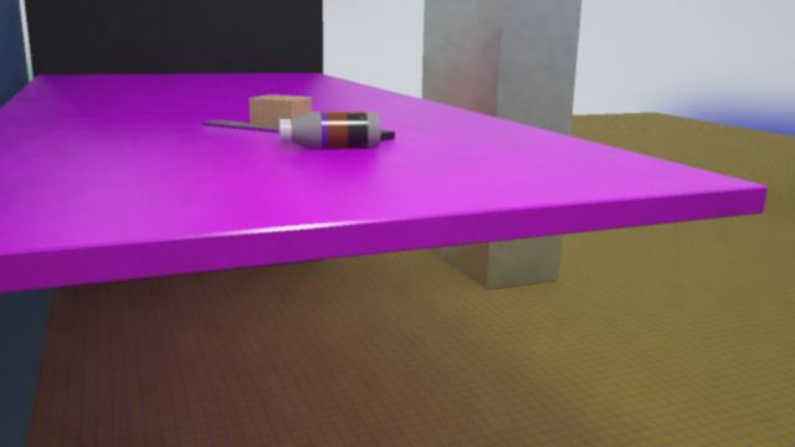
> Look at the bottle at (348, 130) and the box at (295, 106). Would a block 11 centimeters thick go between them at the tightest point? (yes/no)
Yes
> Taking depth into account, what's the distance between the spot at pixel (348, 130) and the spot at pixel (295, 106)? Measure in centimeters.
22 centimeters
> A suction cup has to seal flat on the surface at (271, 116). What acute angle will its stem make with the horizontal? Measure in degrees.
0 deg
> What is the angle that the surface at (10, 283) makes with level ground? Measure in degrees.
89 deg
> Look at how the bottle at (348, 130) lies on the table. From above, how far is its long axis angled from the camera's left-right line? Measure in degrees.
12 deg
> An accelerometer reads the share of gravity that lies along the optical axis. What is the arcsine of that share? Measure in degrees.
16 deg
